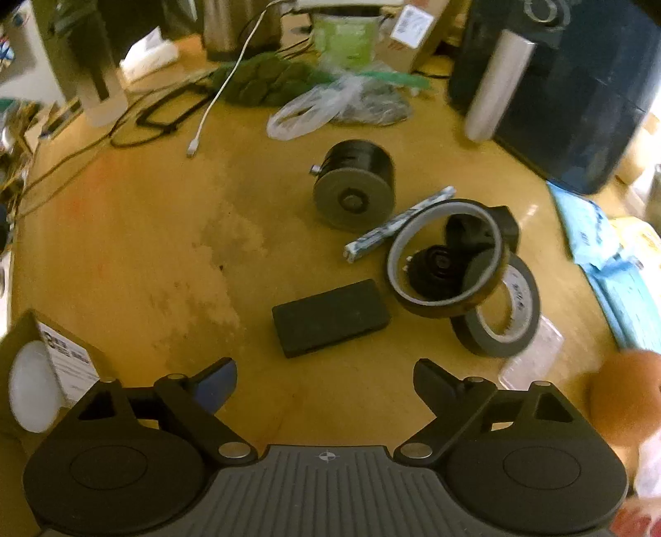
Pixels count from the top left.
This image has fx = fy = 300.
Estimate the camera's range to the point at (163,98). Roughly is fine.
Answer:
34 centimetres
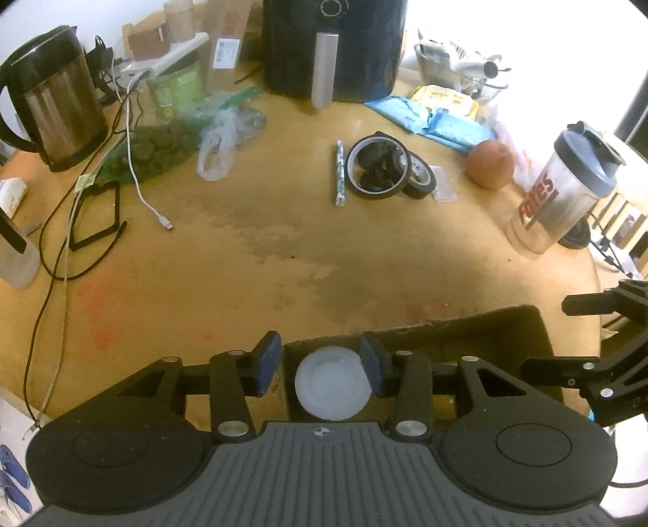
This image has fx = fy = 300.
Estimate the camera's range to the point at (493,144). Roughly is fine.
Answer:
37 centimetres
